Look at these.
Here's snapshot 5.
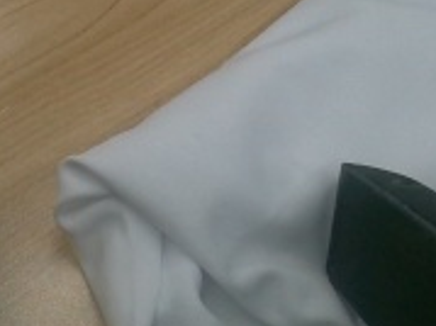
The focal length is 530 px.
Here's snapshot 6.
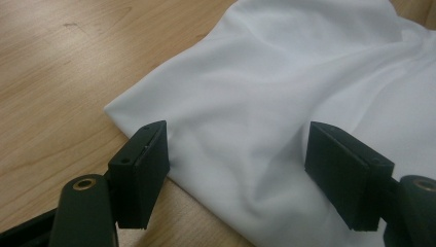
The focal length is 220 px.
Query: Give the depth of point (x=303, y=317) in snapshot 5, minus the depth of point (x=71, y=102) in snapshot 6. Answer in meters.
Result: -0.034
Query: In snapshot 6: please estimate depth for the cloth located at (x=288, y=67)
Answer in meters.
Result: 0.123
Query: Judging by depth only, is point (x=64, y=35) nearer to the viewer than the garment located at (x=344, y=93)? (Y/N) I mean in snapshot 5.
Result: N
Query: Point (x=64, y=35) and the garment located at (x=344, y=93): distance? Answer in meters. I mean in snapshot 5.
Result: 0.069
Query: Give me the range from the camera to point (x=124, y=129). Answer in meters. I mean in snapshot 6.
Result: 0.101
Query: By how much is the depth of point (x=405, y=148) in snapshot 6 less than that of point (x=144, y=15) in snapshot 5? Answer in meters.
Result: 0.044
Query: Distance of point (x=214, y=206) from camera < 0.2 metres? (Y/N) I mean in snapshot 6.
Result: Y
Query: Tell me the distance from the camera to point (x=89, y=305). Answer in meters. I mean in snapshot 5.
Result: 0.098
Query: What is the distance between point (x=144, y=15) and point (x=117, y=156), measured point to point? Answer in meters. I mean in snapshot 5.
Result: 0.064
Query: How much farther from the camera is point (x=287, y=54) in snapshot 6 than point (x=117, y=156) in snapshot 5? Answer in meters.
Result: 0.040
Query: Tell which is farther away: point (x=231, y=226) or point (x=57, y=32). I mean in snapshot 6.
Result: point (x=57, y=32)
